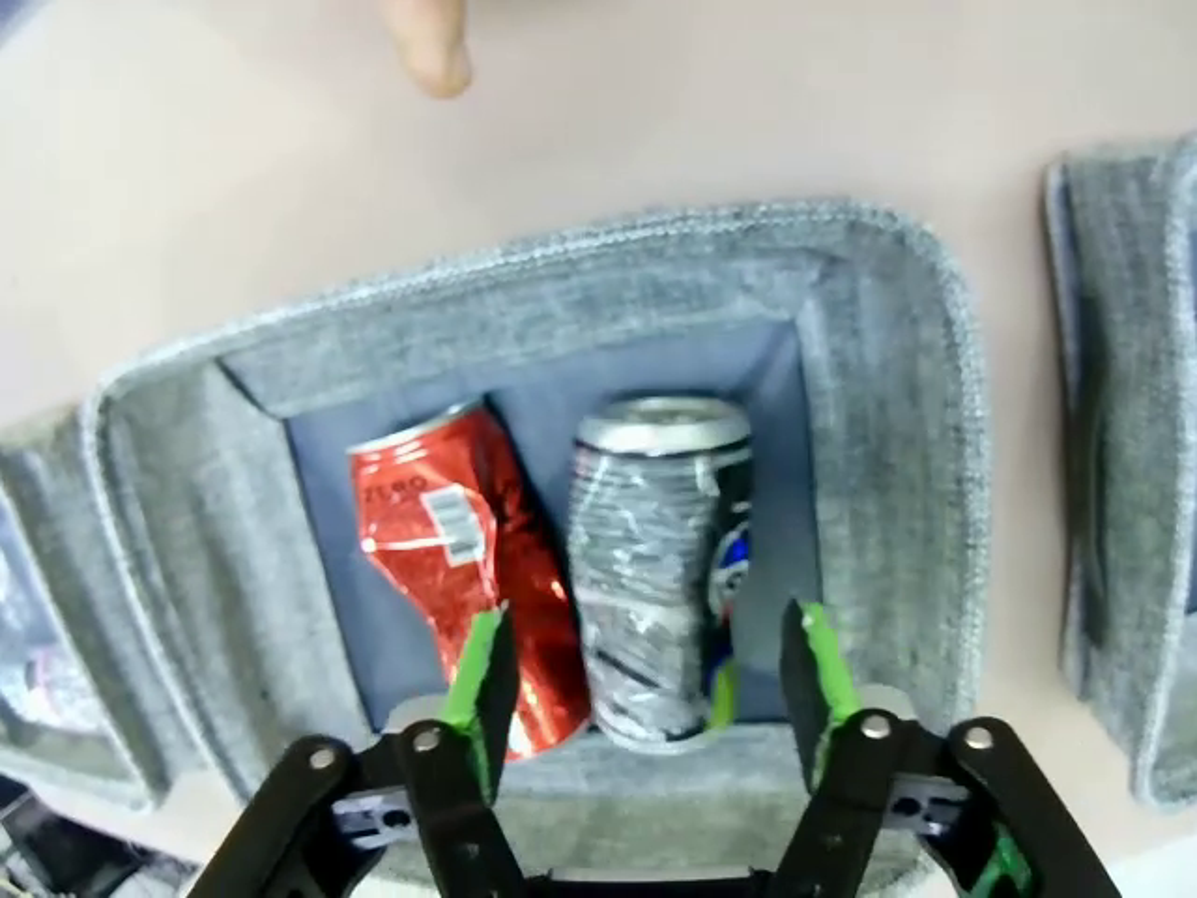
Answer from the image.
How wide must the gripper open to fit around the dark can at 653,541? Tell me briefly.
Close to 5.1 cm.

Which one is farther, camera-wise: the red can at 451,554 or the dark can at 653,541? Tell me briefly.
The red can sits farther back.

